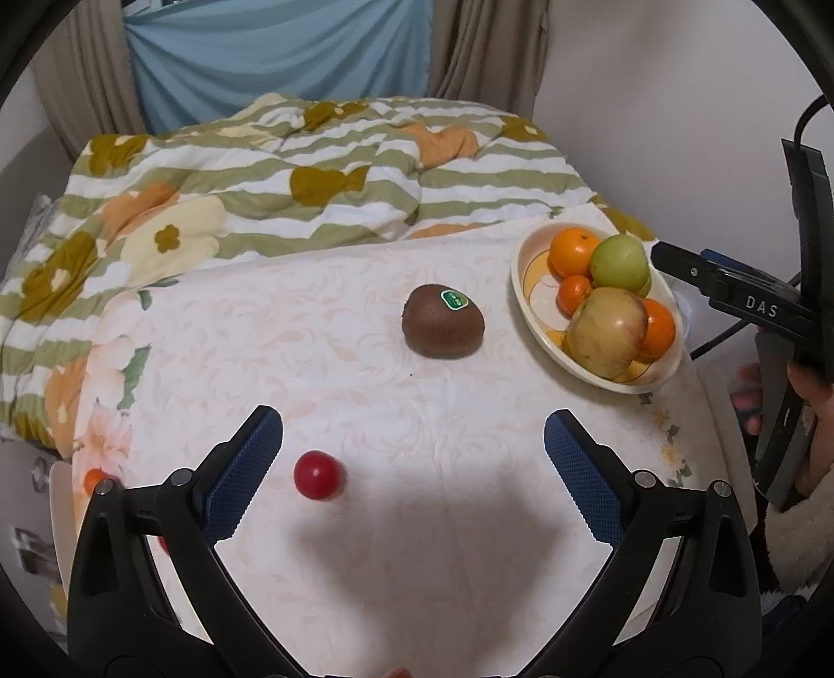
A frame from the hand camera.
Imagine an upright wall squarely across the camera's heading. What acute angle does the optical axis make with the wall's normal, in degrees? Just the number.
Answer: 60
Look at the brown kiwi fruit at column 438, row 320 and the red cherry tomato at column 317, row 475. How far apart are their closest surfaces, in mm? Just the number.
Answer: 99
